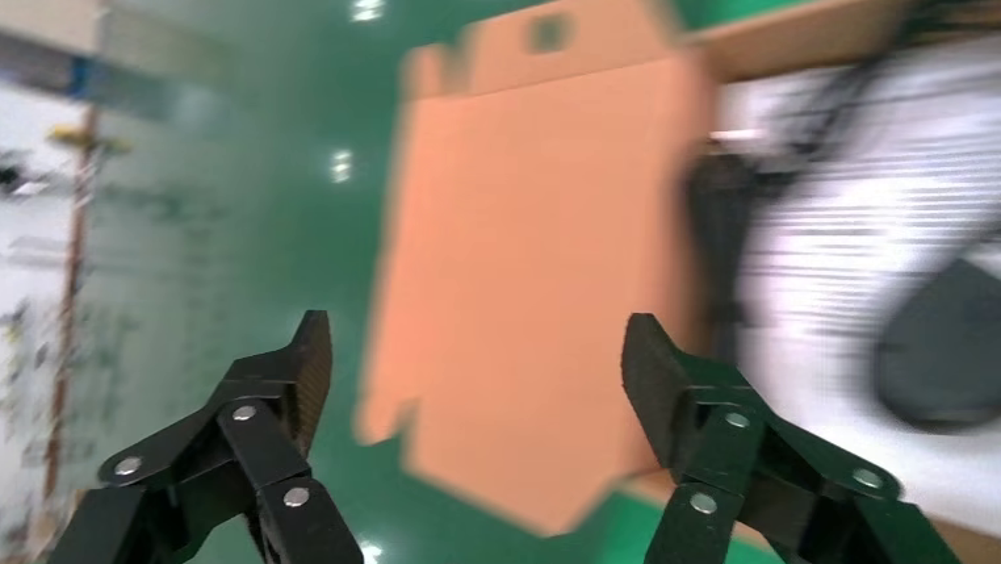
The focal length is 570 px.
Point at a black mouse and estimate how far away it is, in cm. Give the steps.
Position in the image: (937, 351)
Endpoints: (936, 276), (936, 429)
Size in the image = 429 − 276 = 153 px
Actual size ≈ 6.6 cm
Distance = focal length × actual size ÷ size in the image = 570 × 6.6 ÷ 153 = 24.6 cm
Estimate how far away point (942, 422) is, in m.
0.24
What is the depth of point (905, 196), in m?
0.27
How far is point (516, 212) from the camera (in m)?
0.43
